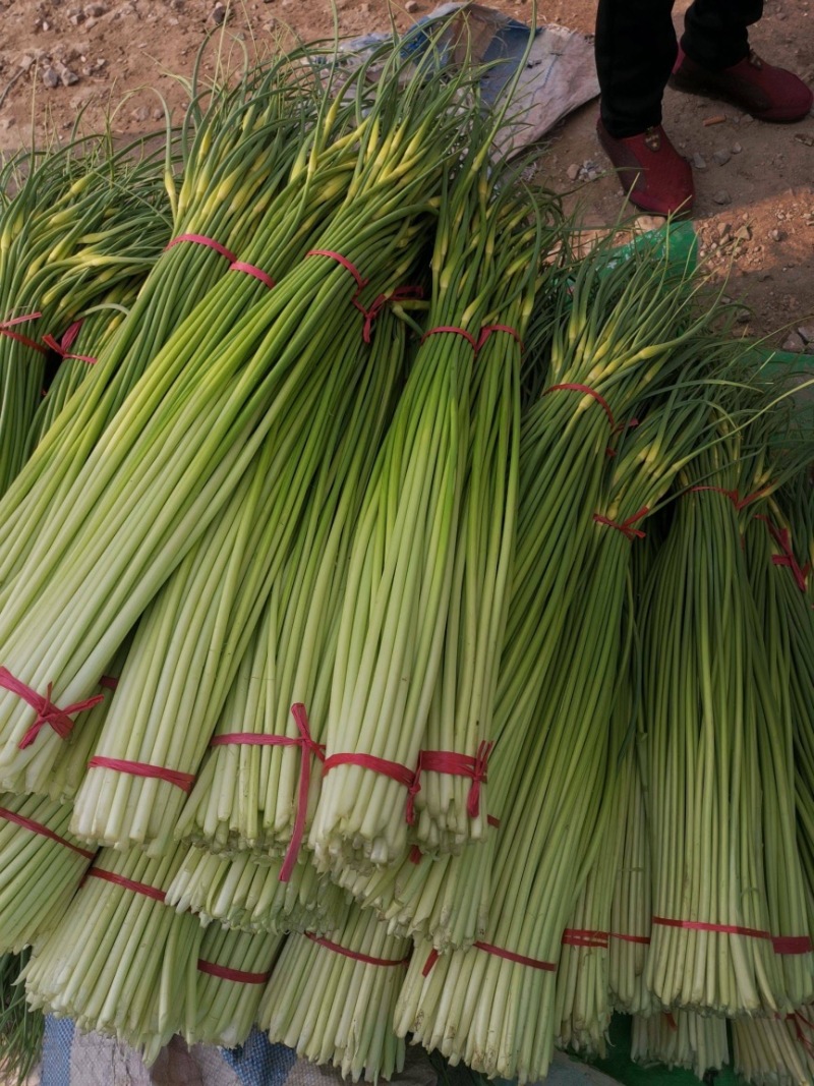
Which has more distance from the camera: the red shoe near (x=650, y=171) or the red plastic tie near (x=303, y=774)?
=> That's the red shoe.
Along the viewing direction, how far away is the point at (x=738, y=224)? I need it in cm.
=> Roughly 160.1 cm from the viewpoint.
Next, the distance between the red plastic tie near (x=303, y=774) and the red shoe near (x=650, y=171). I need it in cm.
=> They're about 114.4 cm apart.
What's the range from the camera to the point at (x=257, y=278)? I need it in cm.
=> About 89.4 cm from the camera.
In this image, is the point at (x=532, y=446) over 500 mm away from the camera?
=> yes
